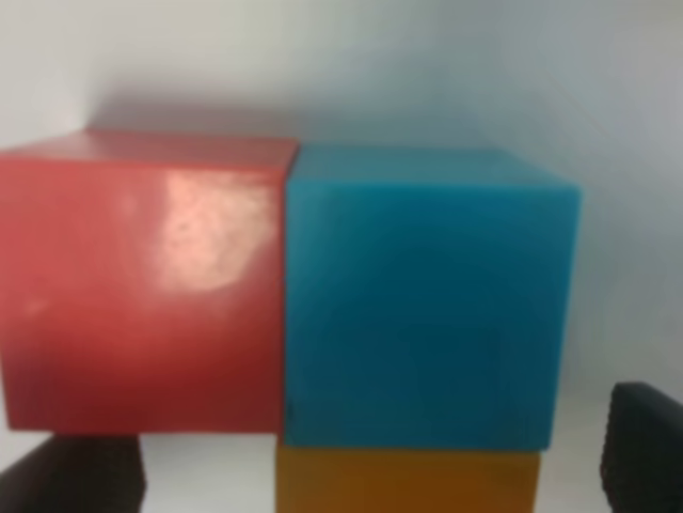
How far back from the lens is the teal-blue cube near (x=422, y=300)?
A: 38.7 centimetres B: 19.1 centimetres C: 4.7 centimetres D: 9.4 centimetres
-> D: 9.4 centimetres
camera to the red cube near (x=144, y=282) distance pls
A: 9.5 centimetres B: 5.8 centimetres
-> A: 9.5 centimetres
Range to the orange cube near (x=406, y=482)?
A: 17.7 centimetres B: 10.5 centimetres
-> B: 10.5 centimetres
